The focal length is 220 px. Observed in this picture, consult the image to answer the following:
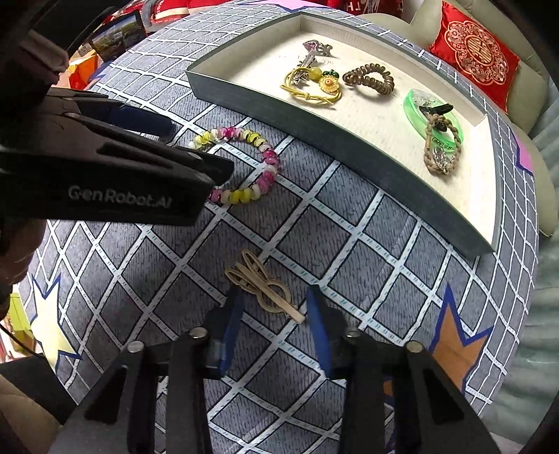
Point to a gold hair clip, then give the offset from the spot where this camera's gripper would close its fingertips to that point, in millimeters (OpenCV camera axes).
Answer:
(262, 287), offset (-8, -7, -3)

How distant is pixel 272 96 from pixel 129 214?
0.373ft

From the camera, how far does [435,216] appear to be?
12.3 cm

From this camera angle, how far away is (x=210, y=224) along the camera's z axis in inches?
5.40

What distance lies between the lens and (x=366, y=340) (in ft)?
0.233

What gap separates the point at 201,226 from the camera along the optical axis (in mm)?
137

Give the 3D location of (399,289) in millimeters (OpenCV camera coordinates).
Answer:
(86, 35, 127)

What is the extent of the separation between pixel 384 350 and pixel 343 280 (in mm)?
62

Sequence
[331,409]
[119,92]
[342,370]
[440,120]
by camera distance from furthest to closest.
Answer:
[119,92] → [440,120] → [331,409] → [342,370]

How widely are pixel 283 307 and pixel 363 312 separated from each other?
0.053 metres

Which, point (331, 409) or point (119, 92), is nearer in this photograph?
point (331, 409)

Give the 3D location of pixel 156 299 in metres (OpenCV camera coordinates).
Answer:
(-0.080, 0.041, 0.126)

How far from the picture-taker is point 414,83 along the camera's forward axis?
173 mm

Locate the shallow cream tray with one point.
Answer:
(314, 116)

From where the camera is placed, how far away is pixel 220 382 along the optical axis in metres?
0.115

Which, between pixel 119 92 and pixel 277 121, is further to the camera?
pixel 119 92

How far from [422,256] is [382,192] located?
0.188 ft

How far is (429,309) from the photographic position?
0.406ft

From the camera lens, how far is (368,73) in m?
0.155
